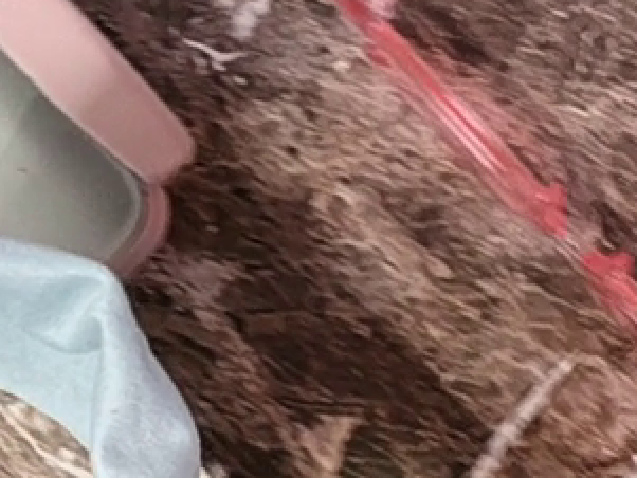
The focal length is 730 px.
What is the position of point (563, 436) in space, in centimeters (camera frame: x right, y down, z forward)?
(6.0, 4.6, 16.3)

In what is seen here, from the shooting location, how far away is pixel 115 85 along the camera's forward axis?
0.12m

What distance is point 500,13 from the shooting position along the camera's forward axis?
182 mm

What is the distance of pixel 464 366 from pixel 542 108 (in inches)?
2.60

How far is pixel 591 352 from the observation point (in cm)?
16.5

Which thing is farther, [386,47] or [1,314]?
[386,47]

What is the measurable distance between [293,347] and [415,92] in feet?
0.23

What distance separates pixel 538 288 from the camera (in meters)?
0.17

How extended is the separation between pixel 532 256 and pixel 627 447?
51mm

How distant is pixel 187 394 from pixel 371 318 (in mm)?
52

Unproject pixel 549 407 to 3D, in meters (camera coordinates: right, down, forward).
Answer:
(0.056, 0.039, 0.165)

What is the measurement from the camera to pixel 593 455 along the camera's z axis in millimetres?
161

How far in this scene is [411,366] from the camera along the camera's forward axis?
6.84 inches

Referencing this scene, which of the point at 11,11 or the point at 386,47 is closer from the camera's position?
the point at 11,11

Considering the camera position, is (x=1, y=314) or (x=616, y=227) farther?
(x=616, y=227)

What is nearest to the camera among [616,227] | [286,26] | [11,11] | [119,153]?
[11,11]

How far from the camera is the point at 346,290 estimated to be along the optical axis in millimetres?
180

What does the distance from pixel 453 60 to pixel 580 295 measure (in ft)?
0.22

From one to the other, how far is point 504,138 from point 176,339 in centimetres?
9.9

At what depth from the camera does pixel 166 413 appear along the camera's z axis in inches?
4.42

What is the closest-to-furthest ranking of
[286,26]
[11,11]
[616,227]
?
[11,11] → [616,227] → [286,26]

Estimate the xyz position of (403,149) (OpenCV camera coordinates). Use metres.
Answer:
(0.022, -0.022, 0.183)

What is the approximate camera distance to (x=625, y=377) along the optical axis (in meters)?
0.16
